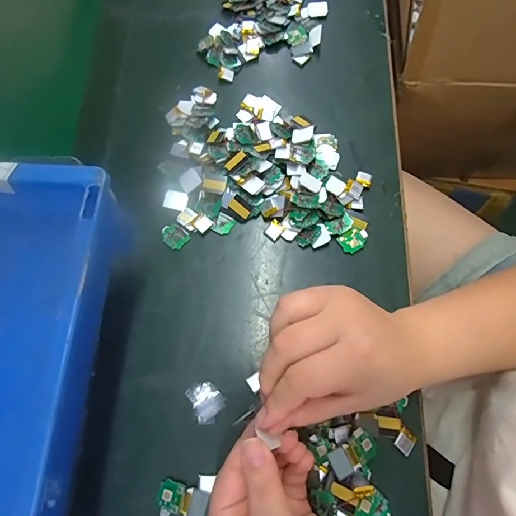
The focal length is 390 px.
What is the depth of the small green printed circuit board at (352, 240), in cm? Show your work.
Edge pixels: (341, 248), (366, 232)
Physical size ≈ 2.8 cm
Size in the image = sqrt((366 - 341)^2 + (248 - 232)^2) = 30 px
Distance = focal length * physical size / size in the image = 390 * 2.8 / 30 = 36.4 cm
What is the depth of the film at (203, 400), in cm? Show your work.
Edge pixels: (197, 384), (214, 422)
Physical size ≈ 3.5 cm
Size in the image = sqrt((214 - 197)^2 + (422 - 384)^2) = 42 px
Distance = focal length * physical size / size in the image = 390 * 3.5 / 42 = 32.5 cm
